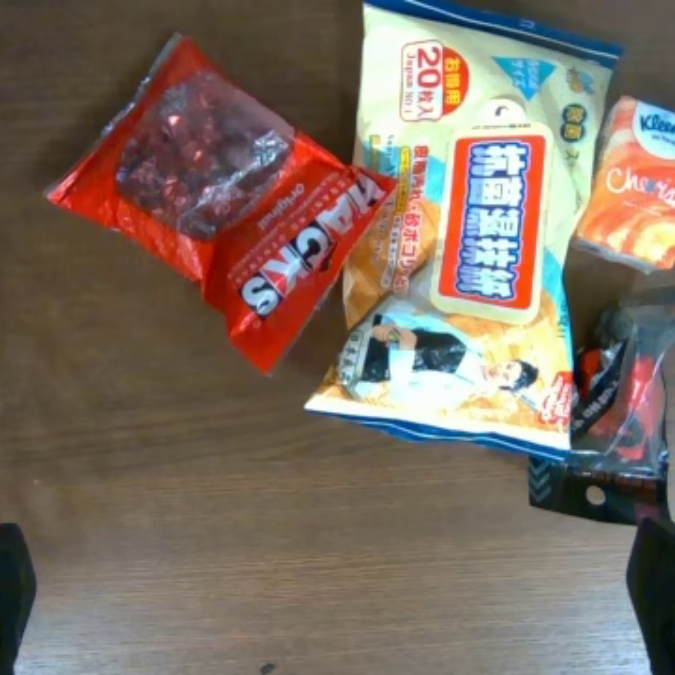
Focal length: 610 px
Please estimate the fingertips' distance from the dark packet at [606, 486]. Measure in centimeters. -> 26.9cm
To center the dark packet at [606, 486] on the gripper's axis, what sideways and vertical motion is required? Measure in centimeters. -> right by 14.3cm / down by 13.7cm
